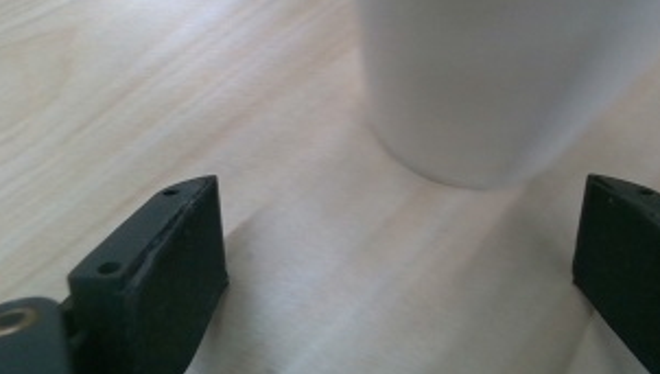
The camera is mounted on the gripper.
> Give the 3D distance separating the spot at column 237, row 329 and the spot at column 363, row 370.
2.8 cm
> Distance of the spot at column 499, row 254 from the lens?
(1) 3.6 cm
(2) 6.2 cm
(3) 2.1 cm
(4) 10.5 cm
(4) 10.5 cm
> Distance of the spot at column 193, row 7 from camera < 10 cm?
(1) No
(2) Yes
(1) No
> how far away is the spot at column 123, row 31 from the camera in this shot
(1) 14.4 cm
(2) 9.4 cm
(1) 14.4 cm
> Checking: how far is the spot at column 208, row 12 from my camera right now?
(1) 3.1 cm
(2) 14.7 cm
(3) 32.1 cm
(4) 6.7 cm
(2) 14.7 cm
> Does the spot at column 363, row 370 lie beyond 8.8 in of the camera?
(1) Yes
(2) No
(2) No
